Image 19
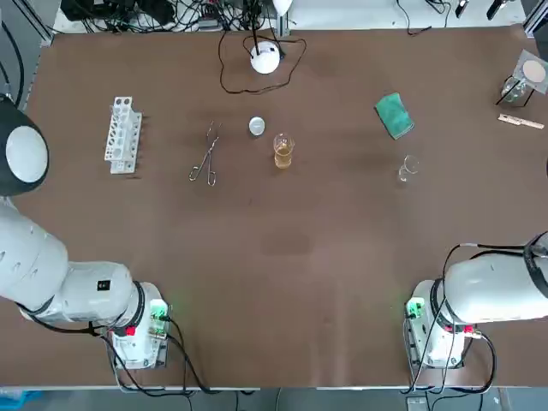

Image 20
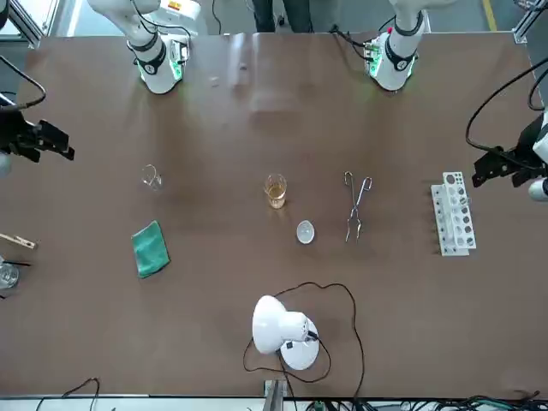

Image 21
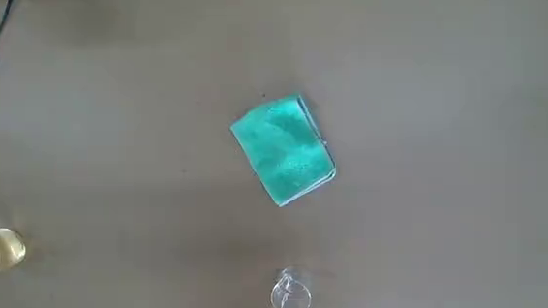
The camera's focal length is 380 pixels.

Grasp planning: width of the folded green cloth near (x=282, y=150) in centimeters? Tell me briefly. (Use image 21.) About 11.7 cm, judging by the image.
